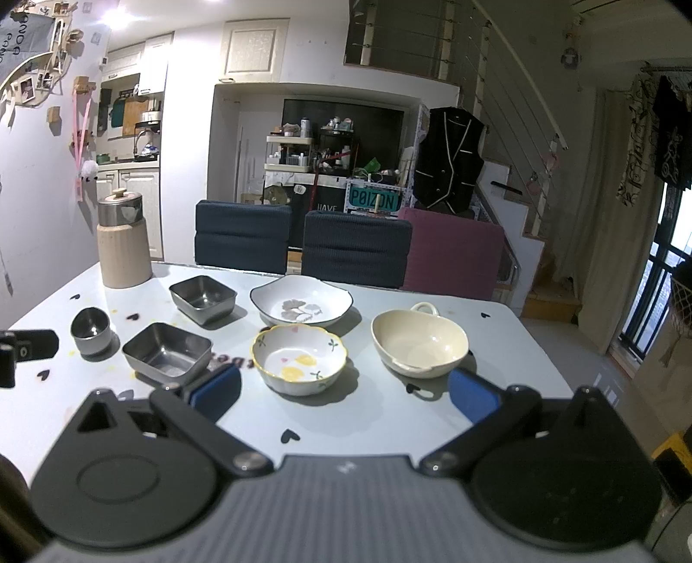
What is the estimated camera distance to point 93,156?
905mm

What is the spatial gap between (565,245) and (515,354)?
2413 millimetres

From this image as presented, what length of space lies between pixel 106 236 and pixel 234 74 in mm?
1666

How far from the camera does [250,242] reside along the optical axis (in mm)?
1097

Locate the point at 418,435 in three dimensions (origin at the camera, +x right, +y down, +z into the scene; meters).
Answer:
(0.095, 0.186, 0.392)

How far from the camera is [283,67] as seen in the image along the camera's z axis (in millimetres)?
1603

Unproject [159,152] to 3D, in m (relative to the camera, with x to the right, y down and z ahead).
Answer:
(-1.364, -1.034, 1.885)

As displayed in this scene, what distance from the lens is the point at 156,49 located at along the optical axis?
1481 mm

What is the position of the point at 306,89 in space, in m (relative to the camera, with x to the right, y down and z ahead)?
(-0.269, -1.373, 1.824)

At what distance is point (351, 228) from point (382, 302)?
425 mm

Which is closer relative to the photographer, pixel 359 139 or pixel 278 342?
pixel 278 342

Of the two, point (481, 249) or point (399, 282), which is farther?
point (481, 249)

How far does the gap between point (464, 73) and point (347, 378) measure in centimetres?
204.2

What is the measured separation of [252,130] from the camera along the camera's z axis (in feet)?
7.17

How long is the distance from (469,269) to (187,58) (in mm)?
2384

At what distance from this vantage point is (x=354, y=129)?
2.11 meters

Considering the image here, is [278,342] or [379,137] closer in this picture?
[278,342]

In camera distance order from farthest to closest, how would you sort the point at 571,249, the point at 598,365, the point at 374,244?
the point at 571,249 → the point at 598,365 → the point at 374,244

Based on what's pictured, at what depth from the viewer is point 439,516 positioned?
0.135 feet

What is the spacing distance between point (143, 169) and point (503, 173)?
101.22 inches

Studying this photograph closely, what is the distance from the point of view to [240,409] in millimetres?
394

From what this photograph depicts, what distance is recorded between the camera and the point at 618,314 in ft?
6.03

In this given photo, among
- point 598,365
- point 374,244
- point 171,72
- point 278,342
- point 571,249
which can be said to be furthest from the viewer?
point 571,249
